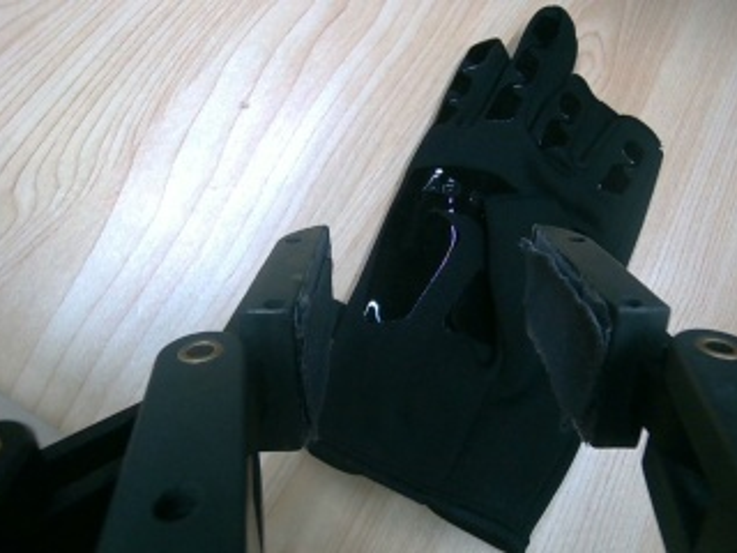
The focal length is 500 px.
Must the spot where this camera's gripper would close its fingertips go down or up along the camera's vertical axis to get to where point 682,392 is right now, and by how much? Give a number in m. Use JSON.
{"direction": "down", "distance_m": 0.020}

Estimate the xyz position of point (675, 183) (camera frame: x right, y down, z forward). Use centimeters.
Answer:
(13.7, -4.2, 21.4)

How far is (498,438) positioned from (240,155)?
147 mm

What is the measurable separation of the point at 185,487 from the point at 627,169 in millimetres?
206

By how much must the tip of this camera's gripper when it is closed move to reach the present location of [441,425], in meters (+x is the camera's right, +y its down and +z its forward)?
(0.012, 0.052, 0.051)

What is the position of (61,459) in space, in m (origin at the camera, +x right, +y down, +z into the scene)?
(-0.041, 0.024, 0.068)

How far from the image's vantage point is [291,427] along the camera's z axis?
8.4cm

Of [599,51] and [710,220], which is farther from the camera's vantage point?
[599,51]

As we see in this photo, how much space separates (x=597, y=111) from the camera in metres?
0.211

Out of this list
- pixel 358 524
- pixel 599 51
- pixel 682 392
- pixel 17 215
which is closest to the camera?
pixel 682 392

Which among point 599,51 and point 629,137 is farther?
point 599,51

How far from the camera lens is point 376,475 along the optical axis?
0.154 m

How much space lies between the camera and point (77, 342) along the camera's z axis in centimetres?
18.1

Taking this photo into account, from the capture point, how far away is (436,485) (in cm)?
15.0

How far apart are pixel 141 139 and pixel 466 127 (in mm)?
132

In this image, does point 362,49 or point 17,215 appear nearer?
point 17,215

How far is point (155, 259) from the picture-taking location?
0.630 ft

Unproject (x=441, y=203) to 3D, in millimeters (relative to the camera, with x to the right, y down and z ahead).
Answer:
(28, -28, 190)

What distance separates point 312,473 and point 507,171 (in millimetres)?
134

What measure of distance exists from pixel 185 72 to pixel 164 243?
8.0cm

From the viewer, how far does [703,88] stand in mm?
233

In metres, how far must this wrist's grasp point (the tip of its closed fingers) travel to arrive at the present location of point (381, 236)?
0.086

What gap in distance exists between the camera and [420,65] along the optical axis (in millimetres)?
228

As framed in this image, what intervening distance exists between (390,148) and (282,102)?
5.1cm

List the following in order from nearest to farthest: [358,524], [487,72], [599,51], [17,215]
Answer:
[358,524] < [17,215] < [487,72] < [599,51]

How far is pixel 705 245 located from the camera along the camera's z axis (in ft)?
0.673

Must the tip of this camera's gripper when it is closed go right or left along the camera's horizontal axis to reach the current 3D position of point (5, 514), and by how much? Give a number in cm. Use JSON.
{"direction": "left", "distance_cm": 5.0}
